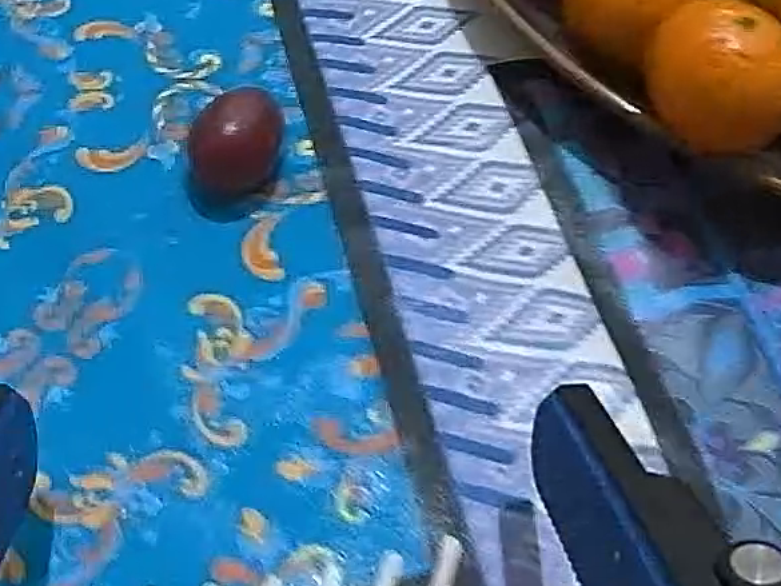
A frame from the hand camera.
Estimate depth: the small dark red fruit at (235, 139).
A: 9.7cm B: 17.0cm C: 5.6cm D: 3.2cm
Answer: B
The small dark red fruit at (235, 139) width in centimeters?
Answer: 2.0cm
